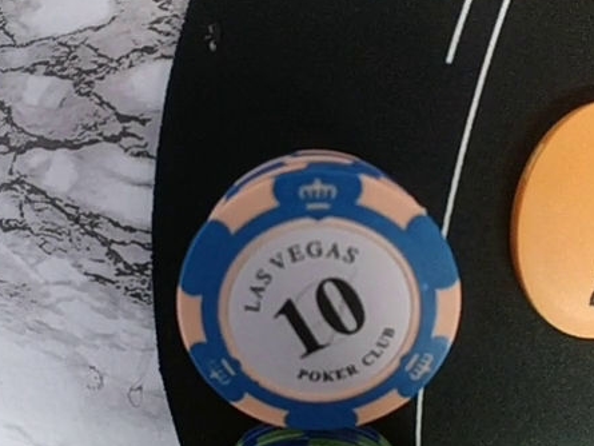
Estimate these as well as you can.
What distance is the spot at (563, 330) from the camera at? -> 7.8 centimetres
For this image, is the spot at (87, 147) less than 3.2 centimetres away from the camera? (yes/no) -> no
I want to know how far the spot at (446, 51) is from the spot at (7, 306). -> 10.4 centimetres
